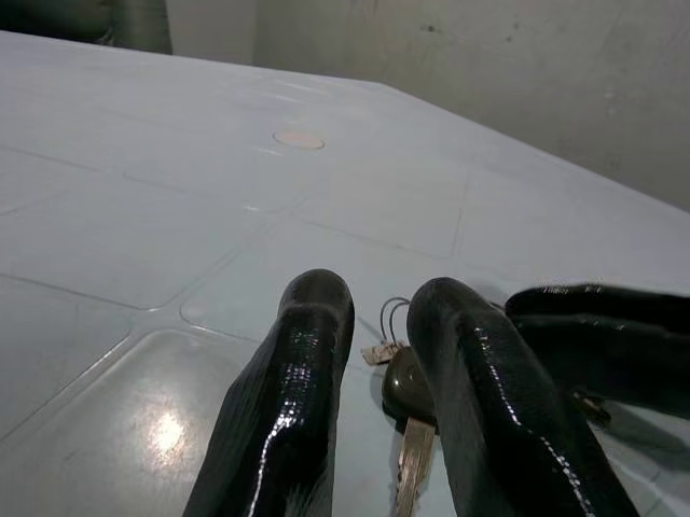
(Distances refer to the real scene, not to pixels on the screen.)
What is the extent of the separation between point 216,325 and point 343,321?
10.6 centimetres

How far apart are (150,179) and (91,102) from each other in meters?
0.18

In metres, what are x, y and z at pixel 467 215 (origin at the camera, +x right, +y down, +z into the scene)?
(0.090, -0.032, 0.338)

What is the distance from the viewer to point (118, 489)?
0.376 ft

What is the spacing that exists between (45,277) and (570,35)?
95.2 cm

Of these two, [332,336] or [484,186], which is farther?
[484,186]

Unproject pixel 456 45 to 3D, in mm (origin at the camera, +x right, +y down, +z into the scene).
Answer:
(220, -442, 910)

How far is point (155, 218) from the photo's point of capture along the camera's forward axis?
239 millimetres

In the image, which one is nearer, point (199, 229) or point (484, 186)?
point (199, 229)

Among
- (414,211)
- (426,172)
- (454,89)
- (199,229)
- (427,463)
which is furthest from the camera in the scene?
(454,89)

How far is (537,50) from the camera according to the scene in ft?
2.78

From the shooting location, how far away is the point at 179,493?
0.384ft

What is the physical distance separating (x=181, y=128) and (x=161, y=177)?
11.2 centimetres

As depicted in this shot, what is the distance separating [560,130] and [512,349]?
2.989 ft

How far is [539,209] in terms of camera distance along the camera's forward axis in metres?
0.39

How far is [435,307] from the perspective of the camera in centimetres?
8.9

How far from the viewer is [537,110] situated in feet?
2.82

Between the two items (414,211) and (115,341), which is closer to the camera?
(115,341)

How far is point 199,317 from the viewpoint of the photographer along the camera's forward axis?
0.585 feet

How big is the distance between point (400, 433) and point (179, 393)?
0.247 ft

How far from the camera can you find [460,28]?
0.90 m

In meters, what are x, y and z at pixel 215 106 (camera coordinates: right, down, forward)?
(-0.144, -0.160, 0.461)

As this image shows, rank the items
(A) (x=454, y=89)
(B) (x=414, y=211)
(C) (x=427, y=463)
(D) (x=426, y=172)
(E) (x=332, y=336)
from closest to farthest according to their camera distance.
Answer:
(E) (x=332, y=336) → (C) (x=427, y=463) → (B) (x=414, y=211) → (D) (x=426, y=172) → (A) (x=454, y=89)
